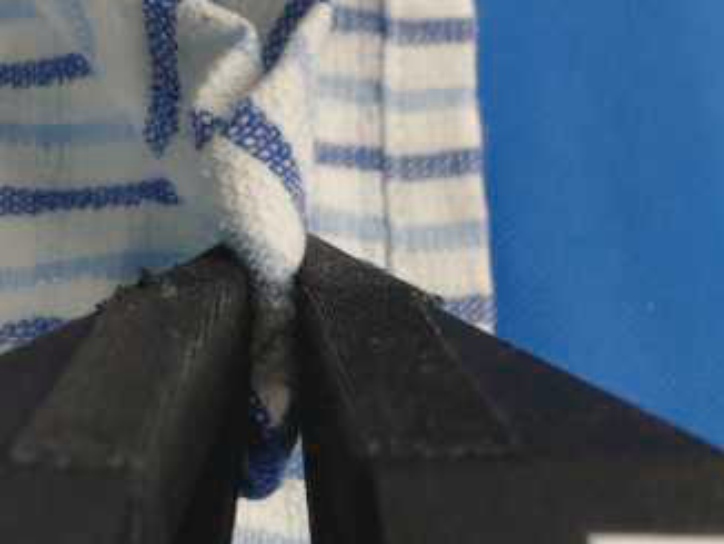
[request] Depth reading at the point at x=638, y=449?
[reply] 9.4 centimeters
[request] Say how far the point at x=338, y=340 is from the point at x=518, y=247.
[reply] 12.7 centimeters
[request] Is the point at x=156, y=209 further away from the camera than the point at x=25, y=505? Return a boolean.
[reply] true
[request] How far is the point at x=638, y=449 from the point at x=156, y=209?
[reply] 13.0 centimeters
